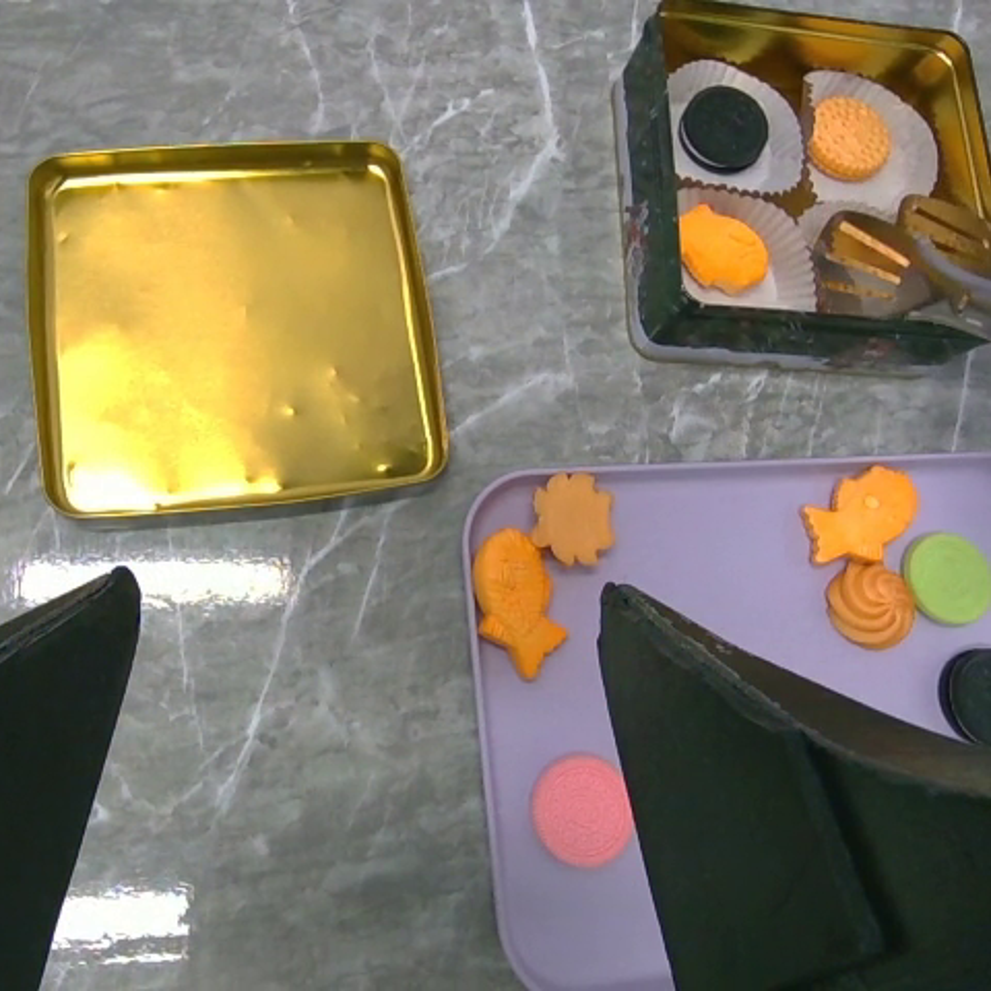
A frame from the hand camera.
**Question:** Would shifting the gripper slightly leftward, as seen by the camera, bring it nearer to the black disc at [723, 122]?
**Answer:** no

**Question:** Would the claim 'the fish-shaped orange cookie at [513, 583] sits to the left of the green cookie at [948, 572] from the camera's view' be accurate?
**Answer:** yes

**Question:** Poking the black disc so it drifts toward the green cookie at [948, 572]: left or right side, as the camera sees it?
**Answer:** left

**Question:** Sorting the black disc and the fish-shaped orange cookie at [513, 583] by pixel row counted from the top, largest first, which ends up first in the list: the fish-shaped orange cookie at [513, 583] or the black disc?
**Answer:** the fish-shaped orange cookie

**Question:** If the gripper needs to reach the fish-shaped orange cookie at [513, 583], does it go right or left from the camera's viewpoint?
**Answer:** right

